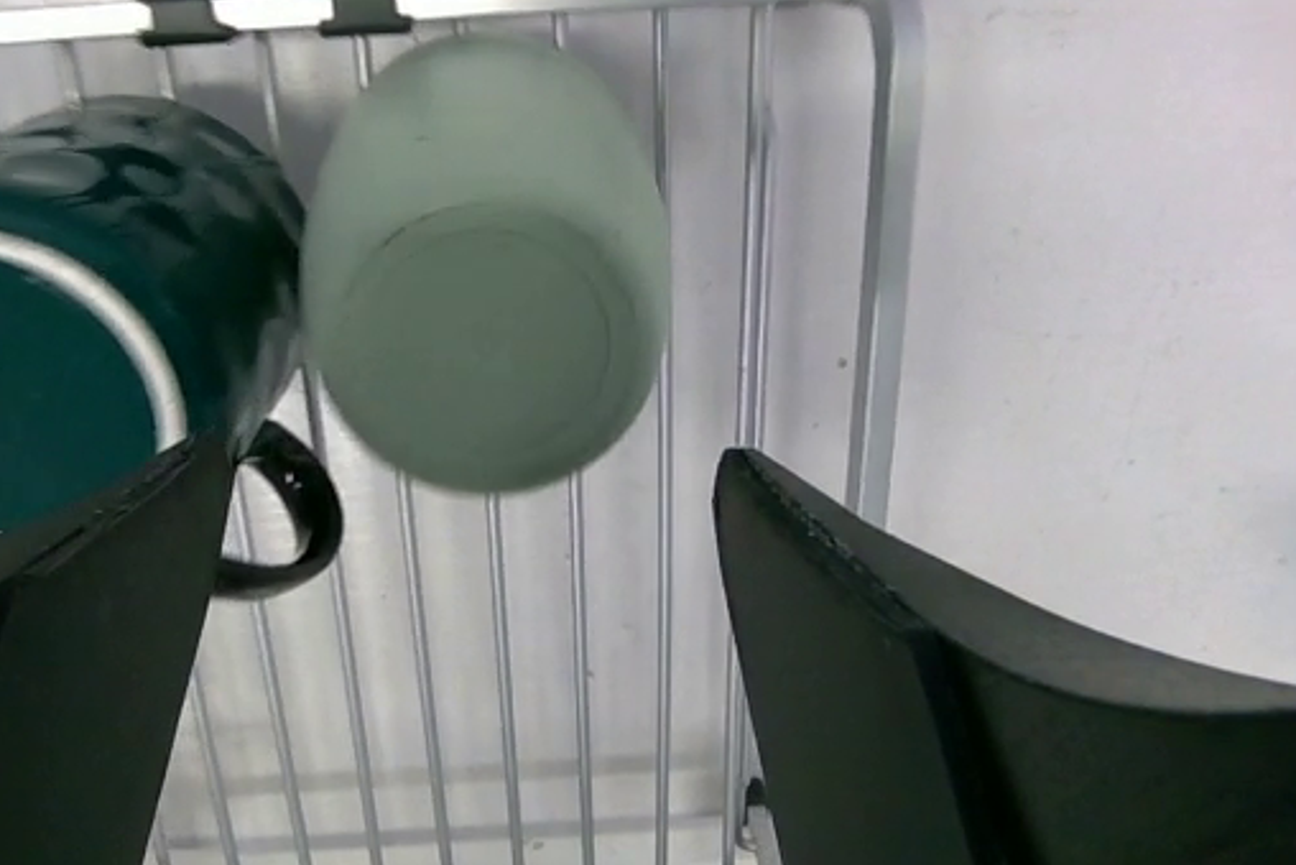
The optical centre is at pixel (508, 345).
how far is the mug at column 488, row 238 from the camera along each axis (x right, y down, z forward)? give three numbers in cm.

-0.3, -1.5, 14.4

